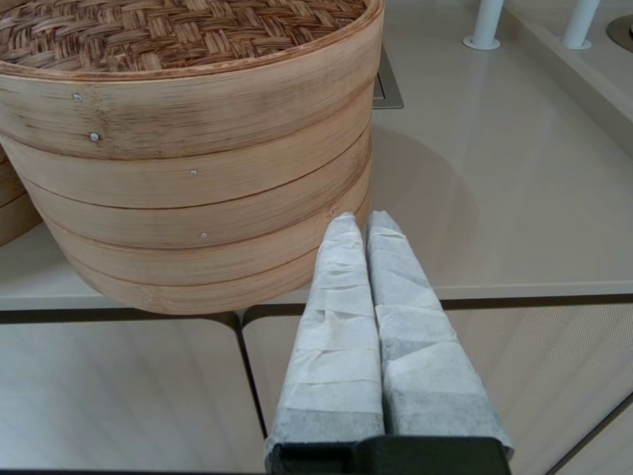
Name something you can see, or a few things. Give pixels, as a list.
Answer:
- lid (165, 30)

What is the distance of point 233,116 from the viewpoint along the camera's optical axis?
219 mm

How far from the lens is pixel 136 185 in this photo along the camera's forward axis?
0.773 ft

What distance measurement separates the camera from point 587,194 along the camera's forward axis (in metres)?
0.409

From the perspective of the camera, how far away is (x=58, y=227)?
0.963 ft

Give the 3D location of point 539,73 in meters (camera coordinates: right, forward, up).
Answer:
(0.315, 0.591, 0.232)

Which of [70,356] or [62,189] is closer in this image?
[62,189]

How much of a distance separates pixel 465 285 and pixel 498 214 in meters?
0.097

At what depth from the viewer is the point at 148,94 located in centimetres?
20.1

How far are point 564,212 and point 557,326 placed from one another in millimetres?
108

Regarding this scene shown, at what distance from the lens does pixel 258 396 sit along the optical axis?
1.421 ft

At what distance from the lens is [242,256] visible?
11.24 inches

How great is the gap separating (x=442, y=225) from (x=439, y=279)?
0.063 meters

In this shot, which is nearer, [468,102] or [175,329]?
[175,329]

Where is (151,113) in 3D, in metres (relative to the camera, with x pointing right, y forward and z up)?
(-0.080, 0.207, 0.060)

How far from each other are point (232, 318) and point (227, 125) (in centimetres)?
17.9

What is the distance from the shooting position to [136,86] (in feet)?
0.646

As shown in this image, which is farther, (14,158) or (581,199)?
(581,199)
